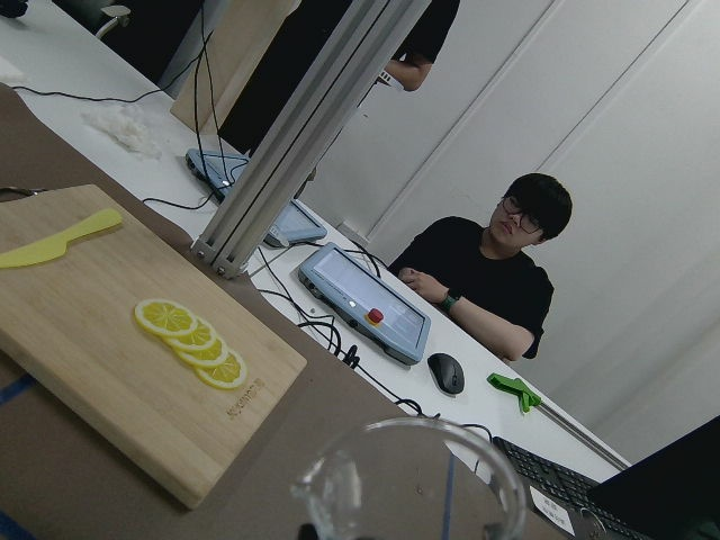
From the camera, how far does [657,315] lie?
7.955ft

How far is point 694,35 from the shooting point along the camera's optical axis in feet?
6.82

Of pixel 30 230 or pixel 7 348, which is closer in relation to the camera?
pixel 7 348

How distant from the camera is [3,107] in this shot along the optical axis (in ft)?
2.10

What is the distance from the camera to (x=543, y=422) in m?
1.22

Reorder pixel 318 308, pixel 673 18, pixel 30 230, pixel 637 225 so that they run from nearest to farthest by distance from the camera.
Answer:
pixel 30 230
pixel 318 308
pixel 673 18
pixel 637 225

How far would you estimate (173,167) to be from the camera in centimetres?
105.3

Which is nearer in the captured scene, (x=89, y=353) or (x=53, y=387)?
(x=53, y=387)

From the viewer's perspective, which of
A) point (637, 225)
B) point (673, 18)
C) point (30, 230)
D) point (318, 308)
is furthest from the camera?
point (637, 225)

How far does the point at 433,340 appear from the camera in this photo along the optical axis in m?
1.19

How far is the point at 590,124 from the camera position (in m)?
2.25

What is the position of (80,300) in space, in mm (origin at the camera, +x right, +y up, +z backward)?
(-248, -29, -459)

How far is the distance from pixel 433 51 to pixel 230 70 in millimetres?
661

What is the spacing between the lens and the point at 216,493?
1.366 feet

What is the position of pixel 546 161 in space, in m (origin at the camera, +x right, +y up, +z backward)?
(0.826, 0.478, -2.325)

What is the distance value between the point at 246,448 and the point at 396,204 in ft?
6.91

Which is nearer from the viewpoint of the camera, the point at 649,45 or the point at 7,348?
the point at 7,348

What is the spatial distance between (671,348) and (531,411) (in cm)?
140.1

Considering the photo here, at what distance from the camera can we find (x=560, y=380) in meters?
2.61

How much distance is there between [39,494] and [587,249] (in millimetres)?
2430

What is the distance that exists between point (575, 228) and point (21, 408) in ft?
7.80

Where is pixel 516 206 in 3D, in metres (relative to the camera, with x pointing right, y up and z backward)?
(0.442, 0.176, -1.479)

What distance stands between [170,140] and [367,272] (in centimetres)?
52.3
